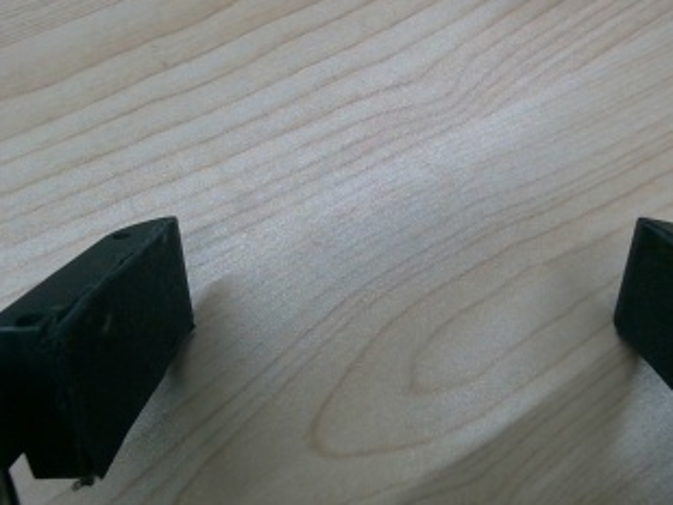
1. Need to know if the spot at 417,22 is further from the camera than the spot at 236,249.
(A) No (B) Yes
B
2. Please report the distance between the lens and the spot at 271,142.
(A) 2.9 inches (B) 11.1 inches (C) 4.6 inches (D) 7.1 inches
C
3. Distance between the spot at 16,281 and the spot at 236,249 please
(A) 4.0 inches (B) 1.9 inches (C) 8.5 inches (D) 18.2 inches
B
